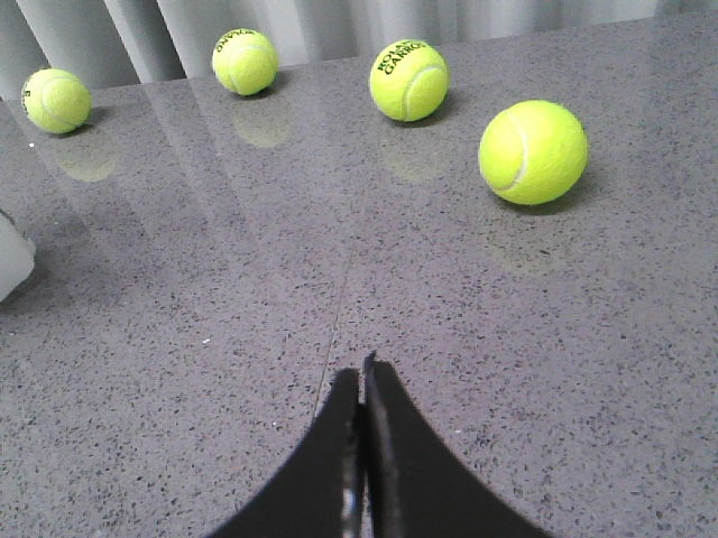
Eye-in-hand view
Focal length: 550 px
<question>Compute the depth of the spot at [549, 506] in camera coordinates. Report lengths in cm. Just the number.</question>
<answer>22.6</answer>
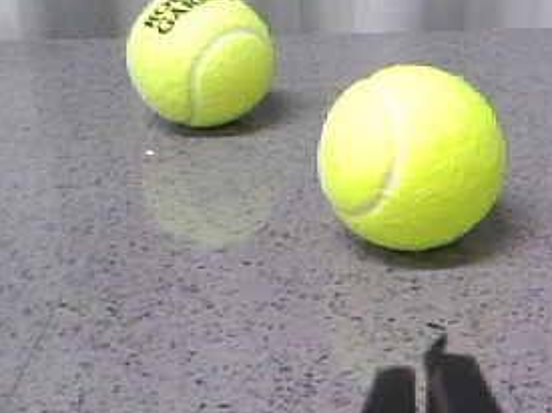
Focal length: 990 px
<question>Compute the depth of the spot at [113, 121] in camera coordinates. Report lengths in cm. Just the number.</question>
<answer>49.8</answer>
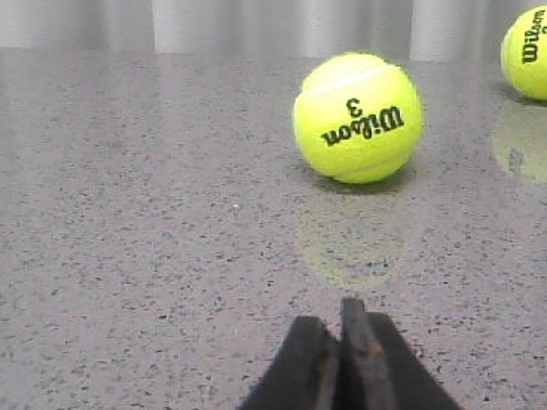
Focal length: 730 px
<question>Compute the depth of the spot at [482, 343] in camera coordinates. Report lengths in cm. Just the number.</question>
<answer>25.8</answer>
